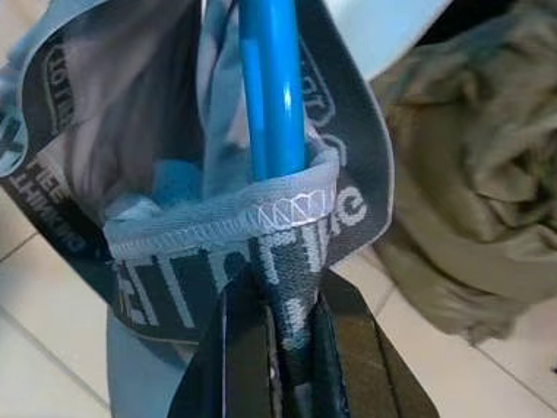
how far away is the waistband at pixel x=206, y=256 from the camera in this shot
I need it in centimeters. 10.1 cm
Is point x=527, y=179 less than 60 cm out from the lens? no
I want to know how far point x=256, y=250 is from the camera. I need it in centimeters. 8.9 cm
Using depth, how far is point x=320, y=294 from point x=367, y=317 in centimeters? 0.8 cm
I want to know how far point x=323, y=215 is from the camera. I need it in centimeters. 8.9 cm
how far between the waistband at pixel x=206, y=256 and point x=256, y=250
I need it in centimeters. 1.5 cm
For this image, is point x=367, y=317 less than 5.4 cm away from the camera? no
